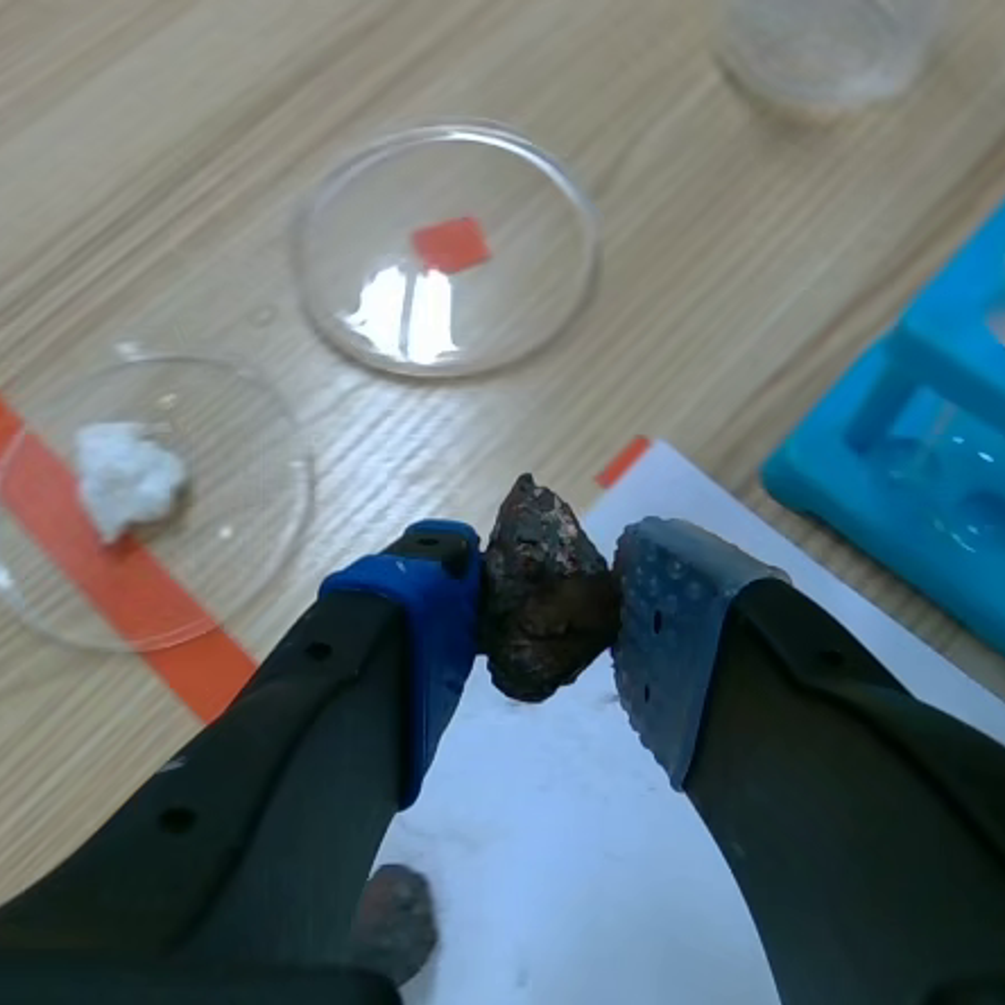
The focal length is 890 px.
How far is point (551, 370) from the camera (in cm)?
25.3
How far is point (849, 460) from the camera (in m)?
0.222
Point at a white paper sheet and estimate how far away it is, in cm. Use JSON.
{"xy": [607, 908], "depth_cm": 19.8}
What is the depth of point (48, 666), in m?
0.228
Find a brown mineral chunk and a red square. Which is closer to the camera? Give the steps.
Brown mineral chunk: at (539, 578), depth ≈ 13.0 cm
Red square: at (449, 247), depth ≈ 27.1 cm
Compare the depths: 13.0 < 27.1
Closer: brown mineral chunk
